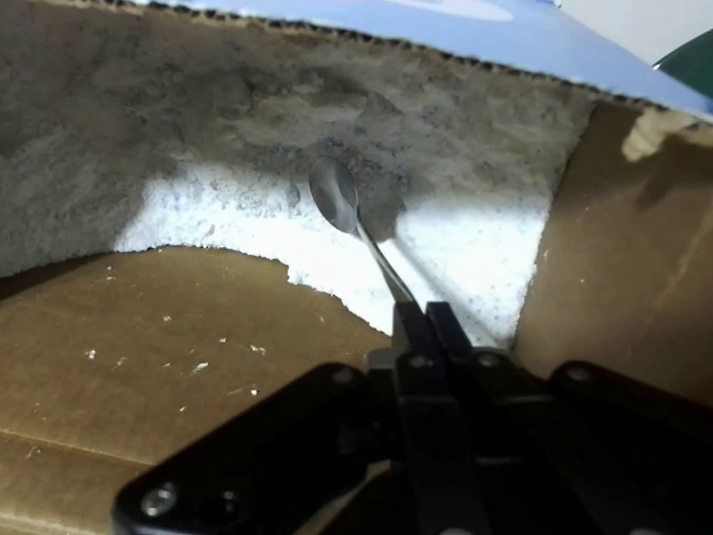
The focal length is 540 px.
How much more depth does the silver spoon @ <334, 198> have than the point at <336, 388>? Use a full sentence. Seen from the camera, the silver spoon @ <334, 198> lies further off than the point at <336, 388> by about 18.1 cm.
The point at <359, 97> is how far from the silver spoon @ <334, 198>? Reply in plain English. Straight-line distance, the silver spoon @ <334, 198> to the point at <359, 97>: 5.4 cm.
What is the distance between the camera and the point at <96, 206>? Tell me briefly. The point at <96, 206> sits 31.3 cm from the camera.
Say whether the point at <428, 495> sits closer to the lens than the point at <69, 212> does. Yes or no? Yes.
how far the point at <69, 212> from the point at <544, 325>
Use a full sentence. The estimated distance from the point at <544, 325> to the point at <69, 212> is 25.8 cm.
